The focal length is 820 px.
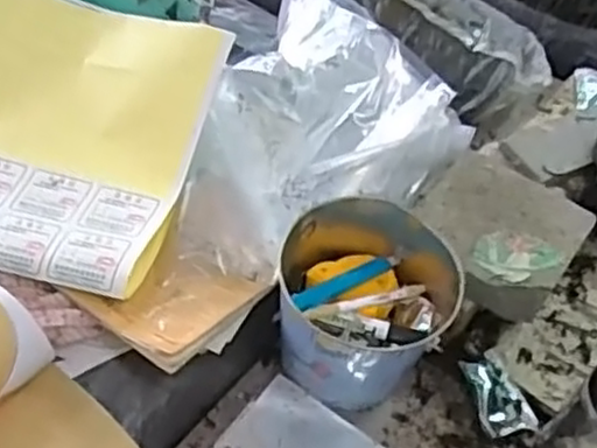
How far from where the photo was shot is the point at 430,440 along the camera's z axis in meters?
0.73

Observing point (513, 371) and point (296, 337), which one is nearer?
point (296, 337)

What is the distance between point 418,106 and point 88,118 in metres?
0.31

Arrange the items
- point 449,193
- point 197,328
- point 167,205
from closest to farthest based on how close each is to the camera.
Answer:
point 197,328 → point 167,205 → point 449,193

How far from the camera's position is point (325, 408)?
0.72 meters

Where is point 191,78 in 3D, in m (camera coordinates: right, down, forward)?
(-0.100, -0.135, 0.769)

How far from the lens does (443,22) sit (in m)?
1.01

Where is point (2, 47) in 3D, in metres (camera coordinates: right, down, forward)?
(-0.284, -0.170, 0.784)

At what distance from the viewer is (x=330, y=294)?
0.71 metres

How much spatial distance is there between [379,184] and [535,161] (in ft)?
0.76

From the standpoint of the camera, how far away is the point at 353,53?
0.84m

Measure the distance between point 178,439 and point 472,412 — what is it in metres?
0.27

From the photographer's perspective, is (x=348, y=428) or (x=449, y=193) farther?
(x=449, y=193)

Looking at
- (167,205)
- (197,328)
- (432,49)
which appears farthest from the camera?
(432,49)

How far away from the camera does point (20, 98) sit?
777 millimetres

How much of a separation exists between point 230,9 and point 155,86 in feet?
0.84

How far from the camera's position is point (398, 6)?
103.1 cm

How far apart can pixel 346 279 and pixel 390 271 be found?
4.3 centimetres

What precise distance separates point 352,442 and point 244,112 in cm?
36.2

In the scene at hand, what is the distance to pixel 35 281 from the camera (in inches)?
27.06

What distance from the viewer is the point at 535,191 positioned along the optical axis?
0.83 metres

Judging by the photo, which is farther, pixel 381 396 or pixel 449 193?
pixel 449 193

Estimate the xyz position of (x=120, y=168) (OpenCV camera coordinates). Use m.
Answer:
(-0.167, -0.052, 0.767)
